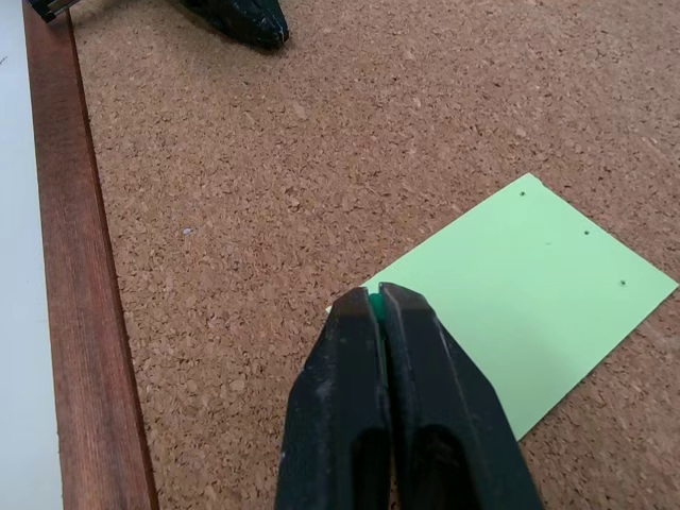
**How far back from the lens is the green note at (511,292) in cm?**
11.0

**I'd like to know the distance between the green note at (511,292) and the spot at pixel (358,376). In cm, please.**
6.2

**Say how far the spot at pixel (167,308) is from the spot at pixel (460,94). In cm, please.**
11.9

